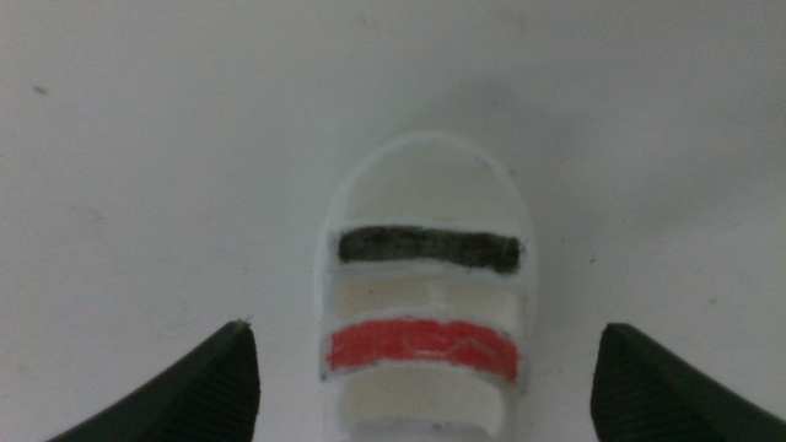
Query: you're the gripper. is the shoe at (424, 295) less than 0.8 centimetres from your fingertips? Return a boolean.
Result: False
